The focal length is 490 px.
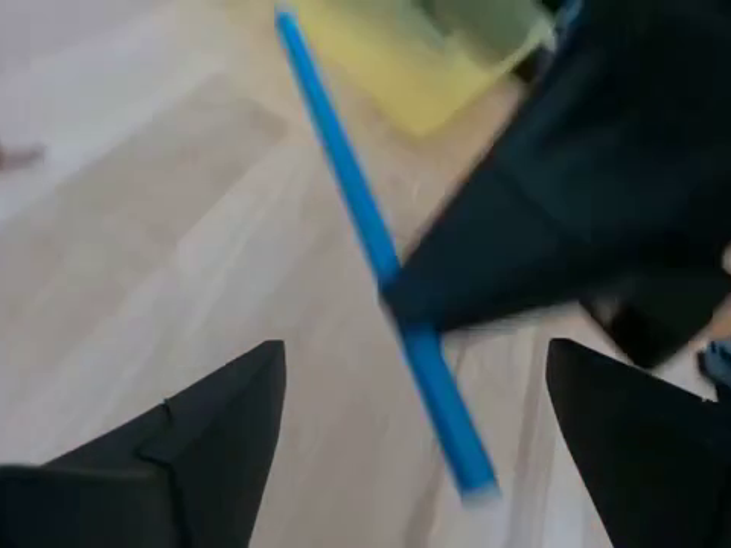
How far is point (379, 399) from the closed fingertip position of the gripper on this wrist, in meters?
0.112

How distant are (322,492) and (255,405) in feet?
0.373

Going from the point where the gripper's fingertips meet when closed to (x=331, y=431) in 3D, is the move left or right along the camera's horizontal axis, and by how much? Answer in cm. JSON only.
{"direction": "left", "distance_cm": 2.6}

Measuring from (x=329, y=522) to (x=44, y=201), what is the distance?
0.518ft

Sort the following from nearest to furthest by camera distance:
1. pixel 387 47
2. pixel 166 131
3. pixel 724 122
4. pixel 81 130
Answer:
pixel 724 122 < pixel 81 130 < pixel 166 131 < pixel 387 47

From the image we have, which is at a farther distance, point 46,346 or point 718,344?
point 718,344

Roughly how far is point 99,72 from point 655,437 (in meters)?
0.253

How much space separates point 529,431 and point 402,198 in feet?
0.484

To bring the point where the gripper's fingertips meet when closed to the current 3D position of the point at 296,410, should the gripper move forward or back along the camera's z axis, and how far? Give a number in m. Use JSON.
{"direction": "forward", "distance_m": 0.084}

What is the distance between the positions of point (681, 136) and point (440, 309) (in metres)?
0.055

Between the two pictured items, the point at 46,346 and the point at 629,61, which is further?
the point at 46,346

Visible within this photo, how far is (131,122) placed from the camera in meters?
0.221

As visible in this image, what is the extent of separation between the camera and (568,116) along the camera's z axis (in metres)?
0.099

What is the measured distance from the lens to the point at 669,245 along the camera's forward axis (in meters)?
0.098

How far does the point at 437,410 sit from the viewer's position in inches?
3.49

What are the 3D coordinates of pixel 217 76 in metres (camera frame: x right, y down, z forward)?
(-0.079, -0.105, 0.264)

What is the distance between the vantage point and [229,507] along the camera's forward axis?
0.246 ft

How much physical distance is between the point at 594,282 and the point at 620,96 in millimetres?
38

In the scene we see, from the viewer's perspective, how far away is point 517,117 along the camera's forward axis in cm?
10.3

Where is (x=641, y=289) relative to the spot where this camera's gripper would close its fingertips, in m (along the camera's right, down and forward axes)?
(0.051, -0.016, 0.002)

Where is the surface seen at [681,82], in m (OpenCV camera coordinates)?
(0.057, -0.035, 0.087)

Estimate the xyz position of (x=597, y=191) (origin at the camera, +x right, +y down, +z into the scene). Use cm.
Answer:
(4.4, -1.6, 9.2)

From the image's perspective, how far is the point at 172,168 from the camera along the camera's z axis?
0.723ft

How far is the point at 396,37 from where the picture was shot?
0.349m

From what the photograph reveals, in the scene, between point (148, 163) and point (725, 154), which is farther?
point (148, 163)

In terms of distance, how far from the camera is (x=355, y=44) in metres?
0.324

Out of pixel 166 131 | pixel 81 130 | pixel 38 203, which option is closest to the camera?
pixel 38 203
